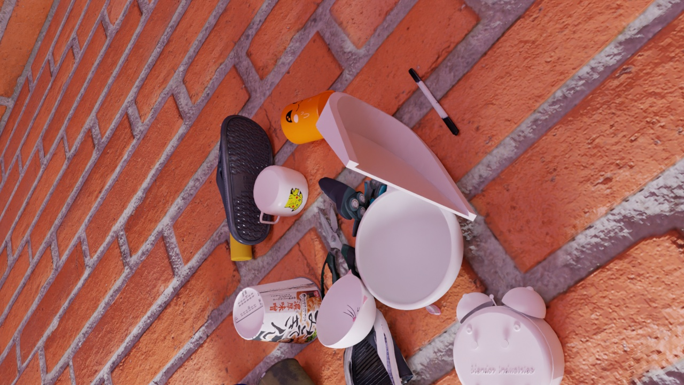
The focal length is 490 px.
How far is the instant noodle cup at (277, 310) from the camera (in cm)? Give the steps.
Edge pixels: (232, 309), (319, 309)
Actual size across the line of sight ≈ 15.2 cm
Apparent size = 319 - 232 = 87 px
Depth = focal length · actual size / apparent size = 490 · 15.2 / 87 = 85.6 cm
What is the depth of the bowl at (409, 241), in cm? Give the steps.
Edge pixels: (406, 192), (406, 310)
Actual size across the line of sight ≈ 17.4 cm
Apparent size = 310 - 192 = 118 px
Depth = focal length · actual size / apparent size = 490 · 17.4 / 118 = 72.3 cm
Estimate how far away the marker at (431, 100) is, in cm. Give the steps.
Edge pixels: (409, 68), (458, 134)
Actual size across the line of sight ≈ 12.8 cm
Apparent size = √((458 - 409)² + (134 - 68)²) = 82 px
Depth = focal length · actual size / apparent size = 490 · 12.8 / 82 = 76.5 cm
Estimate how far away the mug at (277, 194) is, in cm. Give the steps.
Edge pixels: (274, 165), (274, 224)
Actual size across the line of sight ≈ 11.3 cm
Apparent size = 224 - 165 = 59 px
Depth = focal length · actual size / apparent size = 490 · 11.3 / 59 = 93.8 cm
